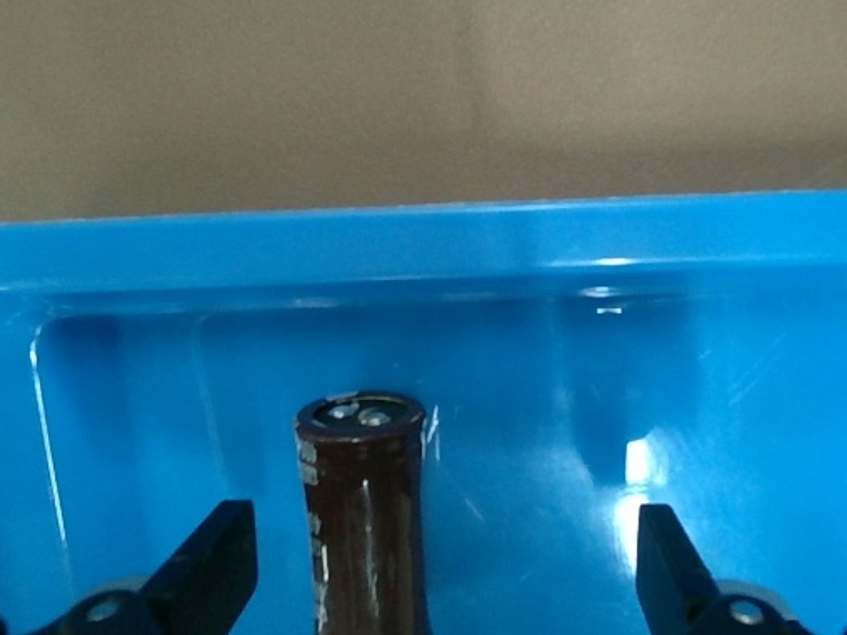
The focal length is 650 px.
Does the left half of the photo contain more or less of the blue tray seen at <784, 369> than the right half? Answer in JSON.
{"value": "less"}
Compared with panning left, does panning the camera right carry more or less chance of the blue tray seen at <784, 369> blocking the middle of the view? Answer in JSON.
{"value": "more"}
